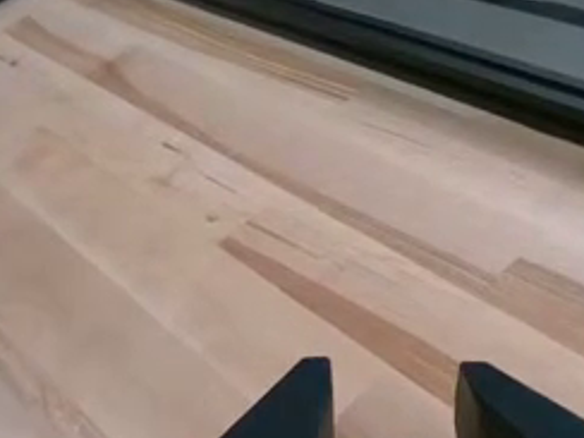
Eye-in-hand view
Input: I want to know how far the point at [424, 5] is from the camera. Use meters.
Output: 2.287
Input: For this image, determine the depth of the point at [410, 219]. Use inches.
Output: 13.4
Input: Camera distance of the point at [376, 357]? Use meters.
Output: 0.288
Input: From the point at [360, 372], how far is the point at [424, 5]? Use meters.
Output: 2.146
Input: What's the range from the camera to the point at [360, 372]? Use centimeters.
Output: 28.5
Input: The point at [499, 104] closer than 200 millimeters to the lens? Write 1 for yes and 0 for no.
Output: 0
